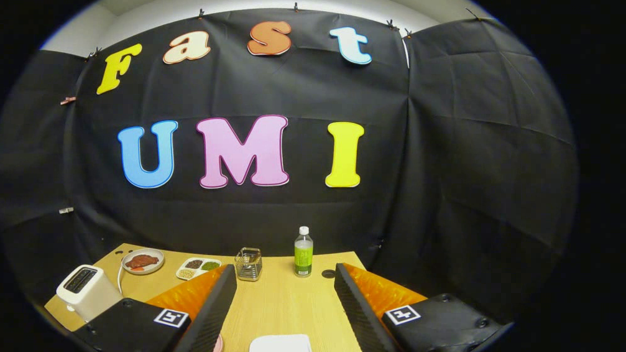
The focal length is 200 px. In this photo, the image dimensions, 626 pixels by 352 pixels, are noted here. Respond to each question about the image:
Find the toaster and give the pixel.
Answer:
(86, 290)

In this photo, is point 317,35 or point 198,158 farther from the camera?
point 317,35

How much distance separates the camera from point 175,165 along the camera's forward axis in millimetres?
707

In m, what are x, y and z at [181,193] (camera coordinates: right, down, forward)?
(-0.549, 0.077, 0.729)

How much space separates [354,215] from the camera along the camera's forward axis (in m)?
0.943

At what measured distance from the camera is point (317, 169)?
2.813 ft

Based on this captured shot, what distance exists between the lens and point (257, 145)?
0.777 m

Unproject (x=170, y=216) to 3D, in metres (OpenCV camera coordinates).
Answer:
(-0.626, 0.199, 0.727)

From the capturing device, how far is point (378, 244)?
1.030 m

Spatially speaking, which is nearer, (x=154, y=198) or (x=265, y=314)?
(x=265, y=314)

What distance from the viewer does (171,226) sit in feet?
2.405

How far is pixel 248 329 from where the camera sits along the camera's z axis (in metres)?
0.357

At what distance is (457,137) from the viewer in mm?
717

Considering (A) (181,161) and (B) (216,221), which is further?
(B) (216,221)

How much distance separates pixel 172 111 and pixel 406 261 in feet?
4.509

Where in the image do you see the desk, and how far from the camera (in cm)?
[282, 309], 45.9 cm

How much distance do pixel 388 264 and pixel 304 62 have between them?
1.250m

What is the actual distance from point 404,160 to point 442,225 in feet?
1.358

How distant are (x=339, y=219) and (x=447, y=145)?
646mm
